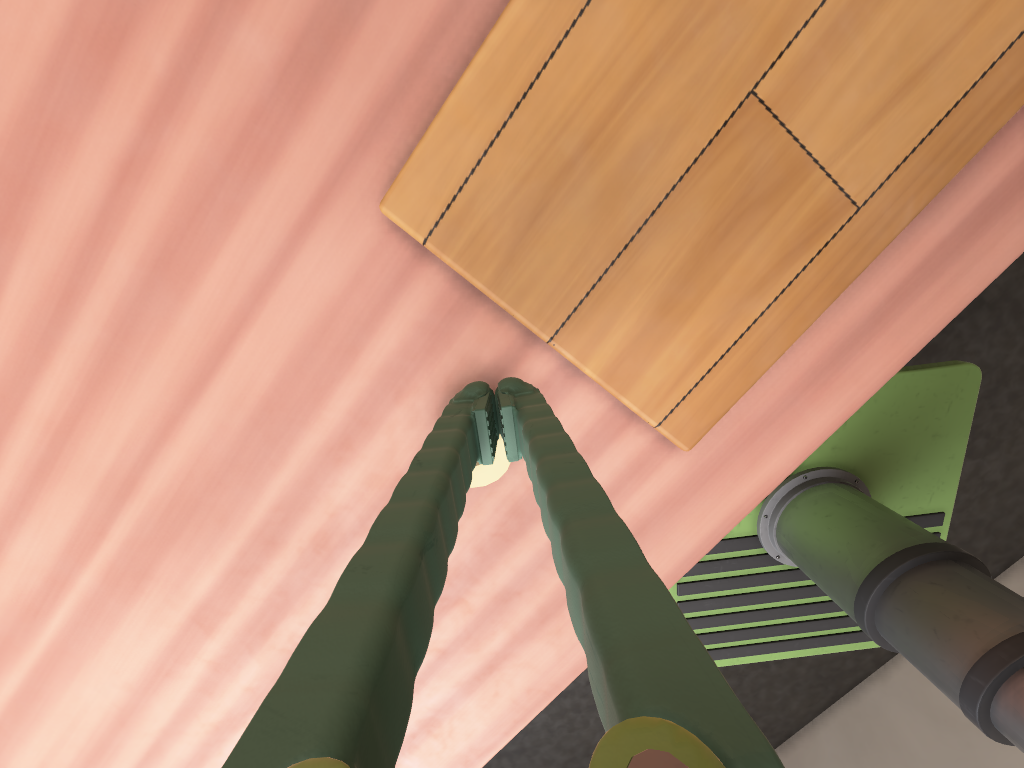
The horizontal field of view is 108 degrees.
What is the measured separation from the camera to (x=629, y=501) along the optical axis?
0.388 meters

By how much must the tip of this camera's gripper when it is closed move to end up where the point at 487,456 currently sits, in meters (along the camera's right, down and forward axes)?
(-0.004, 0.021, -0.032)

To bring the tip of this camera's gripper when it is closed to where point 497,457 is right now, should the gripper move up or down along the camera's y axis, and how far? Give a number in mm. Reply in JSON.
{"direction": "down", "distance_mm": 44}

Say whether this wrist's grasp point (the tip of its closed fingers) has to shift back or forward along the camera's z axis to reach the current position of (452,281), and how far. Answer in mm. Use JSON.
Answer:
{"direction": "forward", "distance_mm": 93}

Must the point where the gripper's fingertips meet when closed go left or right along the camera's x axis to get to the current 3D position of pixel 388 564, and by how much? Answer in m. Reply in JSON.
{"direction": "left", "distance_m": 0.021}

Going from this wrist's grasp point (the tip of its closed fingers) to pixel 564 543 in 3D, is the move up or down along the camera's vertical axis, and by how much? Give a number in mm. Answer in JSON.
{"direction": "down", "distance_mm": 23}

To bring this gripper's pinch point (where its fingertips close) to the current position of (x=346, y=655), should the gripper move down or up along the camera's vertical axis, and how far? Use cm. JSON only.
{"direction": "down", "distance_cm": 3.3}

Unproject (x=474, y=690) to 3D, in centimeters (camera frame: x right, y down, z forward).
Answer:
(-4.5, 36.7, 45.0)

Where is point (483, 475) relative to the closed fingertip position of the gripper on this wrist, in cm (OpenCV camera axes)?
(-1.6, 6.1, 9.1)

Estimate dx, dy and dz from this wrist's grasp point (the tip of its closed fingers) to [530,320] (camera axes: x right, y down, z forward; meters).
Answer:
(0.025, -0.072, 0.086)

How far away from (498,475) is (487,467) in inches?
0.48

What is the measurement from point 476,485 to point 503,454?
3.8 cm

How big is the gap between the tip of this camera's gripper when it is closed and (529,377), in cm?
12.2

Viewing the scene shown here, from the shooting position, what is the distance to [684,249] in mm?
307

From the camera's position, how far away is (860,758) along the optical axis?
1.367m

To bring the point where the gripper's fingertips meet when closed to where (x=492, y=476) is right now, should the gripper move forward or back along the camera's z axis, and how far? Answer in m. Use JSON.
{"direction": "forward", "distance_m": 0.092}

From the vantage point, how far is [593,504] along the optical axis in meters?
0.107

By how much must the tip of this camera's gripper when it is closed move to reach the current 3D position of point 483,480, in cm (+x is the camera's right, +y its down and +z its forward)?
(-1.6, 6.5, 9.3)

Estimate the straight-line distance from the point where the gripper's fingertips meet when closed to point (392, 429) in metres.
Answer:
0.167
